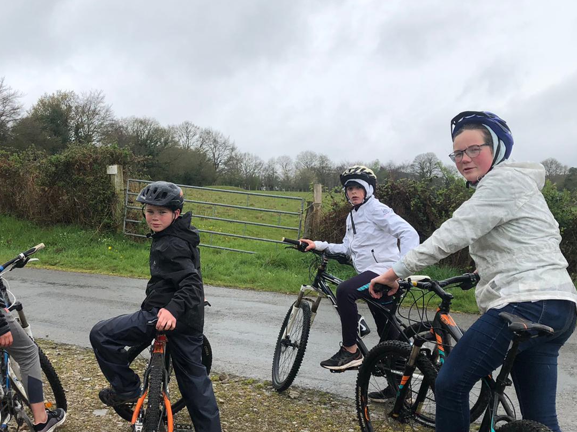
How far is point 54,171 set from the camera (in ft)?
47.6

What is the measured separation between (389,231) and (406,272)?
1.85 meters

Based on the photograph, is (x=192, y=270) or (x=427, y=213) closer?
(x=192, y=270)

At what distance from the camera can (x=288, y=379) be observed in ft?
15.6

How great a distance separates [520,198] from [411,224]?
900cm

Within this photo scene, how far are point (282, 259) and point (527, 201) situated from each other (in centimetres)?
950

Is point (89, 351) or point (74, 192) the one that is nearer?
point (89, 351)

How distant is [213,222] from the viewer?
14.4 meters

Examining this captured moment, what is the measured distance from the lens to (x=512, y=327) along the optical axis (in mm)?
2310

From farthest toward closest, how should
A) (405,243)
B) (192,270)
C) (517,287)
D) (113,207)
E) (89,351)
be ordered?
(113,207), (89,351), (405,243), (192,270), (517,287)

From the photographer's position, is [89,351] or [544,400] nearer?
[544,400]

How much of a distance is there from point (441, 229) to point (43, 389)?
3059mm

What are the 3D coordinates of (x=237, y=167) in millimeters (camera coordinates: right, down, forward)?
(-3703, -3458, 37849)

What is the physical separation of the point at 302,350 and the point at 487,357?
7.83 ft

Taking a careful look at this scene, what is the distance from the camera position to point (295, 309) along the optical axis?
16.4 ft

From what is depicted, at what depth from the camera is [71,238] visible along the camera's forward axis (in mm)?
13780

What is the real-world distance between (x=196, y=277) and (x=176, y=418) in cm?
149

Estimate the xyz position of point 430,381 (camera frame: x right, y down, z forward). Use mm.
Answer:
(870, 1026, 3296)

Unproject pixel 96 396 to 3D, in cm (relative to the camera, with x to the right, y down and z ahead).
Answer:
(-171, 162, 448)

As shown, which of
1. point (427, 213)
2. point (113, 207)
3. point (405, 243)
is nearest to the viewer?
point (405, 243)

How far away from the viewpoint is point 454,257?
10.8m

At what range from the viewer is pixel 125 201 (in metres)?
14.2

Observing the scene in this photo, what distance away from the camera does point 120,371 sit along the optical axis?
10.3ft
